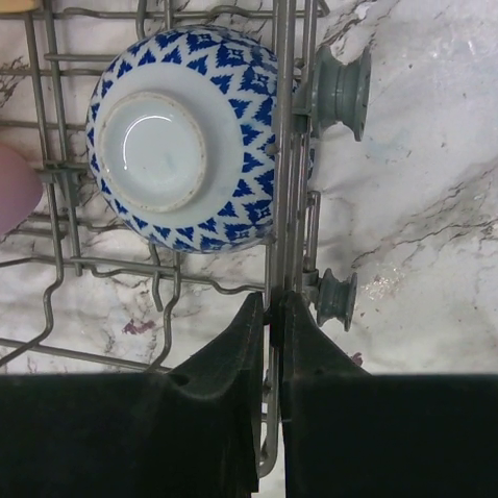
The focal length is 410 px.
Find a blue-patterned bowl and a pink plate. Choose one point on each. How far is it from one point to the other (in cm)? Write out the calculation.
Blue-patterned bowl: at (181, 135), depth ~ 16.2 cm
Pink plate: at (0, 188), depth ~ 21.0 cm
Offset across the image ~ 10.9 cm
Depth offset = 21.0 - 16.2 = 4.8 cm
Total distance = sqrt(offset across the image**2 + depth offset**2) = sqrt(10.9**2 + 4.8**2) = 11.9 cm
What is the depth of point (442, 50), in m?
0.189
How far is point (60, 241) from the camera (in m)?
0.266
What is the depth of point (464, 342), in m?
0.229
